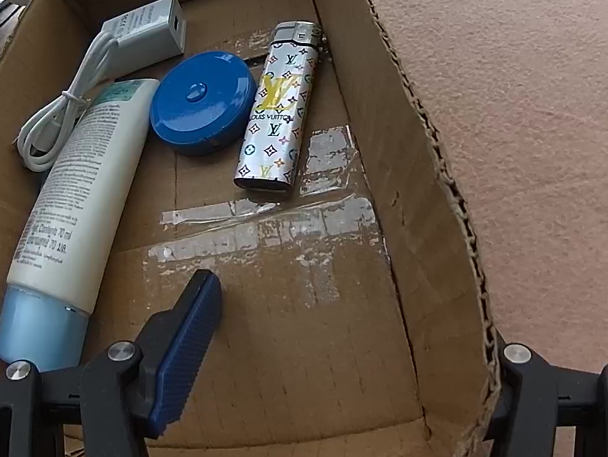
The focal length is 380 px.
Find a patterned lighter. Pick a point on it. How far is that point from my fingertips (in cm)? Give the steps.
Where the fingertips would meet: pixel (320, 278), depth: about 12.9 cm
Patterned lighter: pixel (276, 114), depth: about 15.7 cm
Ahead = object depth - fingertip depth = 15.7 - 12.9 = 2.8 cm
Right of the fingertips: about -1.8 cm
Down from the fingertips: about -6.1 cm
Straight-line distance = sqrt(ahead^2 + right^2 + down^2) = sqrt(2.8^2 + (-1.8)^2 + (-6.1)^2) = 6.9 cm
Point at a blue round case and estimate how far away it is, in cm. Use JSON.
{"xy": [203, 112], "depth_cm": 16.2}
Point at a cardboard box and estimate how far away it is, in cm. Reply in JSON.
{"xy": [446, 182], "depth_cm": 7.9}
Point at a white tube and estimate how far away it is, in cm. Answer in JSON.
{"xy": [82, 182], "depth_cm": 13.9}
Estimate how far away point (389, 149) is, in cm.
11.3
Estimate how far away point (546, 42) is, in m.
0.178
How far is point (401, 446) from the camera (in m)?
0.097
